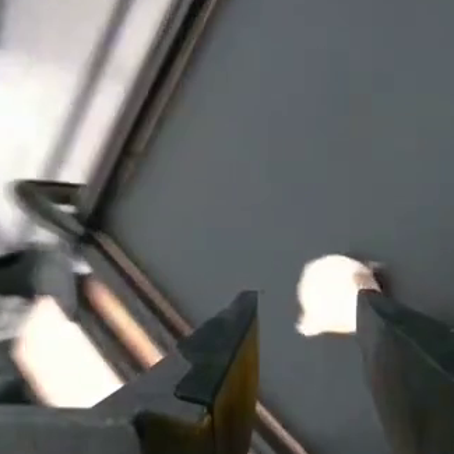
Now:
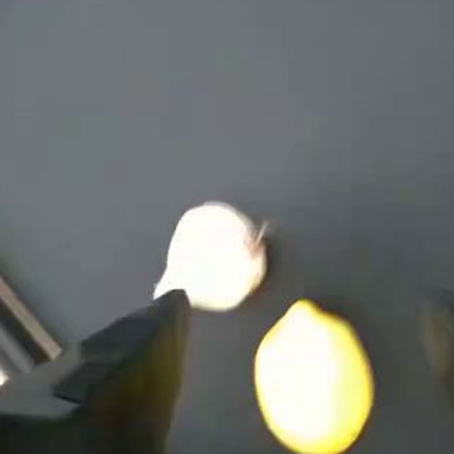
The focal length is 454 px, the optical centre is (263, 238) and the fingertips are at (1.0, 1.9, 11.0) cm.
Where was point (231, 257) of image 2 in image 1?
[345, 294]
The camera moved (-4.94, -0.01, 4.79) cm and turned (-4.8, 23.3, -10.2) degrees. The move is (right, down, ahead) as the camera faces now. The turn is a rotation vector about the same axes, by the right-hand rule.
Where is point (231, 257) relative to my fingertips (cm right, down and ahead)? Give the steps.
Match in image 1: (345, 294)
Lens distortion: small
Corrected for the turn = (345, 294) rotated by (4.8, -23.3, 10.2) degrees = (151, 253)
Shift in x = 151 - 231 = -80 px
Pixels from centre = 151 - 263 = -112 px
Depth = (focal length · move right - pixels from centre · move ahead) / shift = (454 · (-4.94) - (-112) · 4.79) / (-80) = (-2242.76 - (-536.48)) / (-80) = -1706.28 / (-80) = 21.3 cm
Right of the camera = (x - centre x) · depth / focal length = (231 - 263) · 21.3 / 454 = -1.5 cm
Down from the camera = (y - centre y) · depth / focal length = (257 - 238) · 21.3 / 454 = 0.9 cm
From the fingertips = (right, down, depth) - fingertips = (-1.5, 0.9, 21.3) - (1.0, 1.9, 11.0) = (-2.5, -1.0, 10.3) cm
Would closing now pinch that exact spot? no
